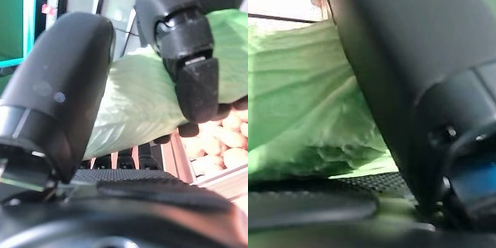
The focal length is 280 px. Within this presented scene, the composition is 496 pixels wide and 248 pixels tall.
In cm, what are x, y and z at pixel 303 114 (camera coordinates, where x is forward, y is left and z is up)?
(8.8, 2.2, 0.3)

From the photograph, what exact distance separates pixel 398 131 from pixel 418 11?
27 millimetres

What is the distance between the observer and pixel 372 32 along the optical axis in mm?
64

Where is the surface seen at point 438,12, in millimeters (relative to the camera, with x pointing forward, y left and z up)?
(60, -14, 24)

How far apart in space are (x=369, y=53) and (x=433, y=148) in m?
0.027

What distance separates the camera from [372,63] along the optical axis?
66 millimetres

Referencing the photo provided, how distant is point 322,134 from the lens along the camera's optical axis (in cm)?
8.6

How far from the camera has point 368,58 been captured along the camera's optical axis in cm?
6.7

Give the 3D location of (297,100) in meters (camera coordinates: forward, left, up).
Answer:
(0.088, 0.024, 0.008)

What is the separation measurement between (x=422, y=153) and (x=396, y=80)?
1.6cm

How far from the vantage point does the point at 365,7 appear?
6.5 cm

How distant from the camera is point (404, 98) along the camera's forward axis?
5.9cm

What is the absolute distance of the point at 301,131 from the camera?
8.6 centimetres

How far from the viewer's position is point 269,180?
87mm

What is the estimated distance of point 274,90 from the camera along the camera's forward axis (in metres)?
0.089
